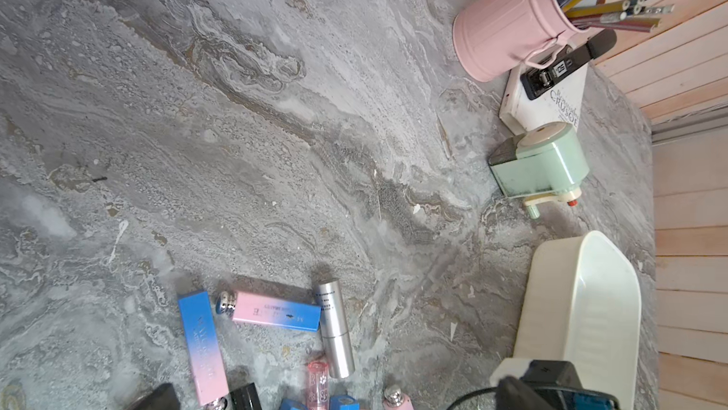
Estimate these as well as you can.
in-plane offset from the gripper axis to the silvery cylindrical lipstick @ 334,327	left: 2 mm, down: 112 mm
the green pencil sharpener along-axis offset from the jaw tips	273 mm
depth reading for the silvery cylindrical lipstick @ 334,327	264 mm
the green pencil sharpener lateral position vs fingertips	right: 222 mm
